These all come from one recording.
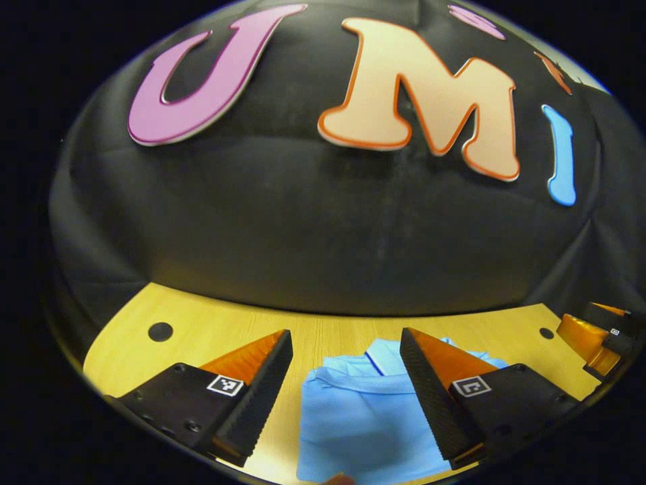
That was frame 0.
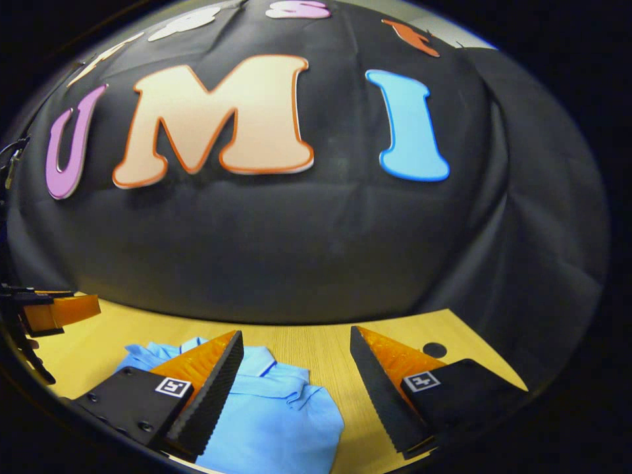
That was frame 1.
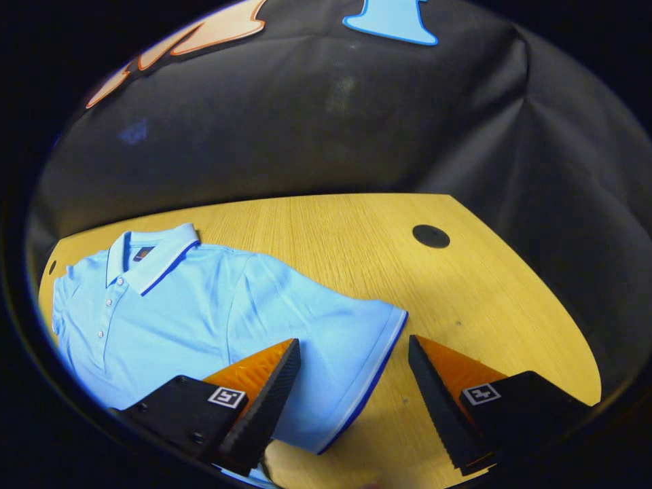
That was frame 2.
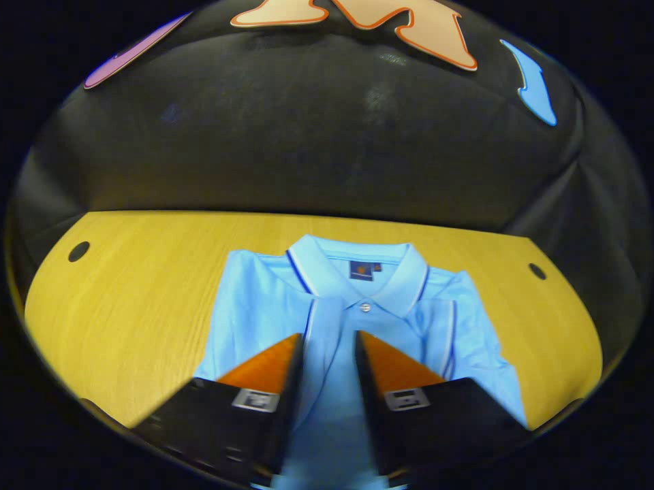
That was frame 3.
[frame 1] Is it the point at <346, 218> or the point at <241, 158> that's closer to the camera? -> It's the point at <241, 158>.
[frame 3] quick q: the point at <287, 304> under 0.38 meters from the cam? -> yes
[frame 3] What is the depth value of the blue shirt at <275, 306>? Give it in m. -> 0.172 meters or so.
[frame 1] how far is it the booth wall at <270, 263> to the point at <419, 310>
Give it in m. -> roughly 0.415 meters
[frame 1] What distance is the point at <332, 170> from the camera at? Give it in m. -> The camera is 0.328 meters from the point at <332, 170>.
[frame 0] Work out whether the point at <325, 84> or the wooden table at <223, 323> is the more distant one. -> The wooden table at <223, 323>, I'd say.
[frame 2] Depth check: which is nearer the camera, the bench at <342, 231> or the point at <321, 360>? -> Pretty sure it's the point at <321, 360>.
